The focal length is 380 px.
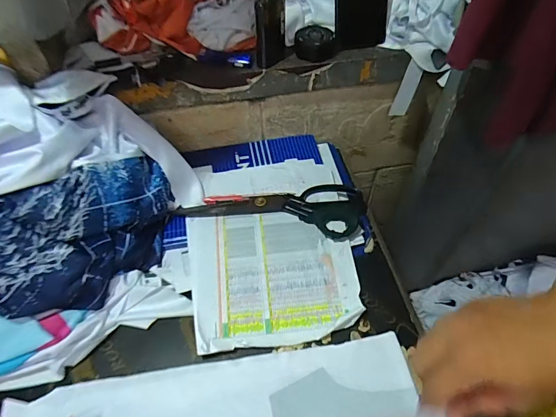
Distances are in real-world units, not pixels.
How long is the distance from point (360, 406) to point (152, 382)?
0.804 ft

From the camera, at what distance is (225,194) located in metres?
0.589

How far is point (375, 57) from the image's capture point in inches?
22.38

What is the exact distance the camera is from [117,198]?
0.486 meters

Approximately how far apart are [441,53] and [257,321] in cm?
47.0

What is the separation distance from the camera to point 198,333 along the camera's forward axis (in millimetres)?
475

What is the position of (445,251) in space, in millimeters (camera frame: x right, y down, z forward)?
(474, 122, 1081)

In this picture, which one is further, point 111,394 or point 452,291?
point 452,291

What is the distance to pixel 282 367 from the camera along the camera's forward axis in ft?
1.514

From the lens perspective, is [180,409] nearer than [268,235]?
Yes

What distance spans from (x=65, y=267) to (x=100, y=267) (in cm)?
4.1

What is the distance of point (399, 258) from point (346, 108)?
0.591 metres

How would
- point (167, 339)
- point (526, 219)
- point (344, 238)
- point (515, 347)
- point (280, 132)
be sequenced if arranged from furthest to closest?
point (526, 219) > point (280, 132) > point (344, 238) > point (167, 339) > point (515, 347)

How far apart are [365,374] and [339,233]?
0.187 meters

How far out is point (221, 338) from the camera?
0.474 meters

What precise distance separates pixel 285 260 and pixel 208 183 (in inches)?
6.82

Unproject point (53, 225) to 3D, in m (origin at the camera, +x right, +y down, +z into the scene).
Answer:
(-0.264, 0.021, 0.449)

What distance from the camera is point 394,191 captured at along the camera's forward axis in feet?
2.850

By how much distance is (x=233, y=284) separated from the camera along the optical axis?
0.513 m

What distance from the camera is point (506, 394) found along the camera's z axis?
0.936ft

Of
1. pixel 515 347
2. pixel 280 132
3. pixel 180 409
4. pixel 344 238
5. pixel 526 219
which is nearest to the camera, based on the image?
pixel 515 347

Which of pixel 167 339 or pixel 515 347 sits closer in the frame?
pixel 515 347

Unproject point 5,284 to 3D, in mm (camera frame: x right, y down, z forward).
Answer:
(-305, 86, 427)
